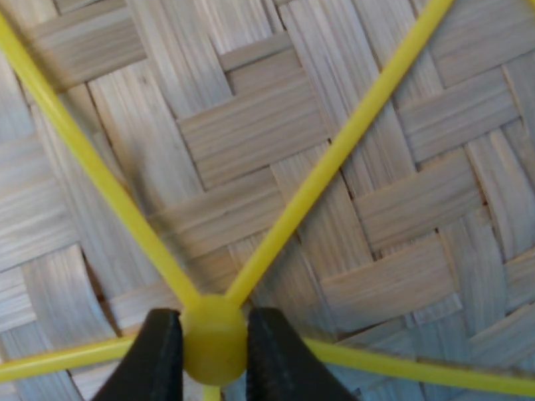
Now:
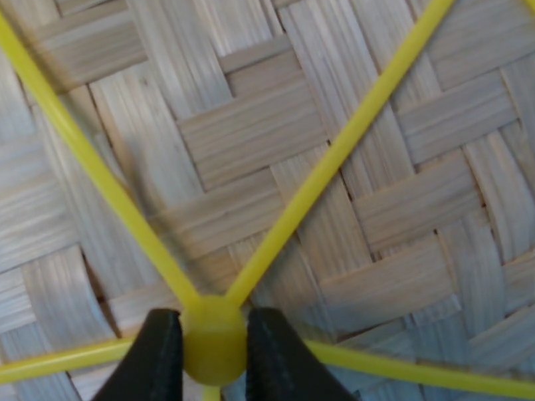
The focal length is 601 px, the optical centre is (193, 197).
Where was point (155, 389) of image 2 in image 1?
on the gripper
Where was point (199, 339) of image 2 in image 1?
moved
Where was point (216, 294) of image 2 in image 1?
moved
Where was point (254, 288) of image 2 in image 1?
moved
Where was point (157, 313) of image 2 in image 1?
on the gripper
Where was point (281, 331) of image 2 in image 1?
on the gripper
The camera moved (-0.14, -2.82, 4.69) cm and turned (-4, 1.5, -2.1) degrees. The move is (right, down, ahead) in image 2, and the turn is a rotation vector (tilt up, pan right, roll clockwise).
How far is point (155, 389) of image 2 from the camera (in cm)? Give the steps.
Same point in image 1: it moves with the camera, so can't triangulate
Depth ≈ 8.5 cm
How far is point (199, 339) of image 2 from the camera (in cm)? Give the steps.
Same point in image 1: it moved, so can't triangulate
Depth ≈ 11.5 cm
